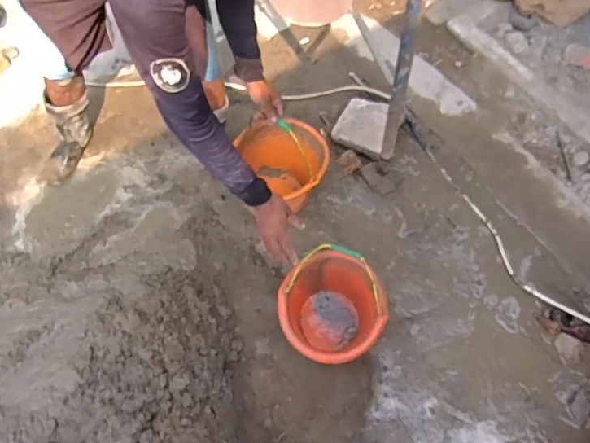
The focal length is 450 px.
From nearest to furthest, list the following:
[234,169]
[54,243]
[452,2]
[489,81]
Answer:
[234,169] → [54,243] → [489,81] → [452,2]

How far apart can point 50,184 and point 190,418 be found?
97.8cm

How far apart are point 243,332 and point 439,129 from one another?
100.4 cm

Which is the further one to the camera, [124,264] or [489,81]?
[489,81]

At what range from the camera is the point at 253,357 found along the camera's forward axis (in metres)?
1.309

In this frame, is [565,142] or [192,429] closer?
[192,429]

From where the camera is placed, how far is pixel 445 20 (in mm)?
1934

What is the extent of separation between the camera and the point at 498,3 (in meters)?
1.890

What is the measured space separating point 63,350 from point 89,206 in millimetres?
505

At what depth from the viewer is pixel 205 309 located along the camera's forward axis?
1.306 meters

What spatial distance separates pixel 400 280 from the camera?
56.08 inches

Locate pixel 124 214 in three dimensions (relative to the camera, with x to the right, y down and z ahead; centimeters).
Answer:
(-57.8, -2.4, 153.8)

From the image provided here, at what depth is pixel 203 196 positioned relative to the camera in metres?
1.569

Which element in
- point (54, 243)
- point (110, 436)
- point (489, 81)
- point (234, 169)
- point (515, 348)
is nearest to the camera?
point (234, 169)

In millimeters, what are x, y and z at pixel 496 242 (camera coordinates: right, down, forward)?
(649, 67, 1463)

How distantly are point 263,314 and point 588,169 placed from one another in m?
1.220

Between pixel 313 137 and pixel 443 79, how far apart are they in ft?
2.190

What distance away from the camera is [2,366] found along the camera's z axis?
1.240 m

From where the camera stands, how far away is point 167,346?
3.976 ft

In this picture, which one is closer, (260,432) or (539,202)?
(260,432)

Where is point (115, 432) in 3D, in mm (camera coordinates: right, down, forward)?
(-428, 505, 1081)

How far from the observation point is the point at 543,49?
177.7 centimetres

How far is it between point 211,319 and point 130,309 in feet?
0.770
